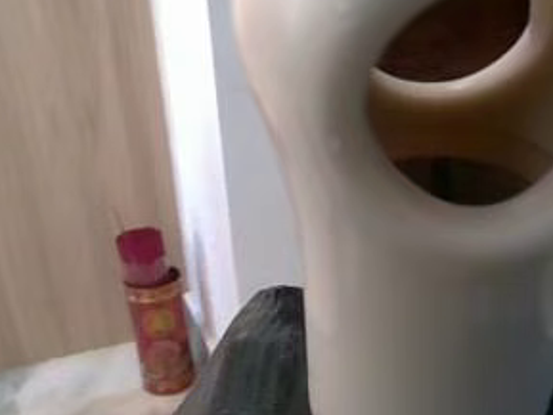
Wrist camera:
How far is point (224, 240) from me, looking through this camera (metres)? Roughly 1.095 m.
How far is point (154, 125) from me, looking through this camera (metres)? Roughly 1.389 m.
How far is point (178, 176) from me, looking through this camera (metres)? Roughly 1.378 m.
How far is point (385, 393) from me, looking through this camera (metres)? Roughly 0.058 m.
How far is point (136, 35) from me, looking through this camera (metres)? Roughly 1.329 m.
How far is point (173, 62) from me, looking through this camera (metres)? Roughly 1.217 m.
